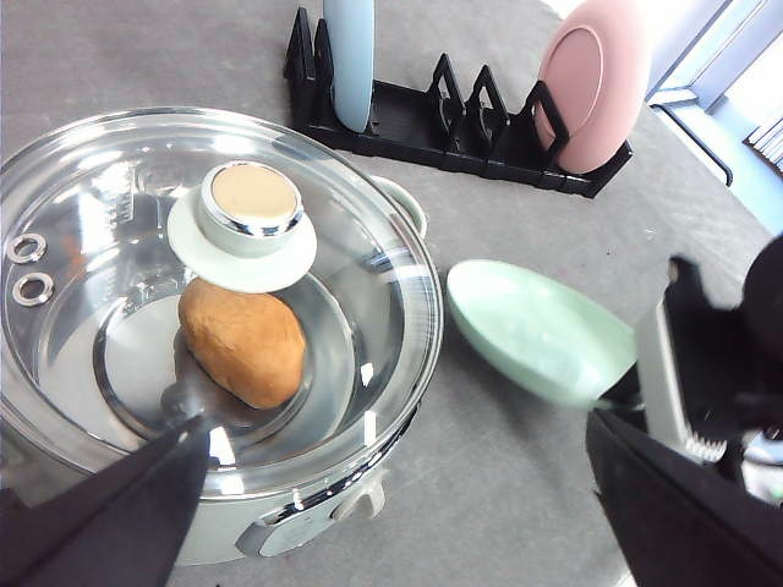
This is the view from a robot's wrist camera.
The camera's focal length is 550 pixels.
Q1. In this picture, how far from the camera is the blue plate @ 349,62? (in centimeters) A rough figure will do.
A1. ~48 centimeters.

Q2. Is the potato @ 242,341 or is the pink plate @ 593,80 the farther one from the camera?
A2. The pink plate.

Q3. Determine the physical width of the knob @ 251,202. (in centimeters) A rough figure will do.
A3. ~6 centimeters.

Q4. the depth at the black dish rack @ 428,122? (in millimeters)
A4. ~690 millimeters.

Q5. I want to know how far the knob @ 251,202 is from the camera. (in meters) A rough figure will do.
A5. ~0.26 meters.

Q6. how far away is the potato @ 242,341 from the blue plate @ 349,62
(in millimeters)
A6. ~281 millimeters.

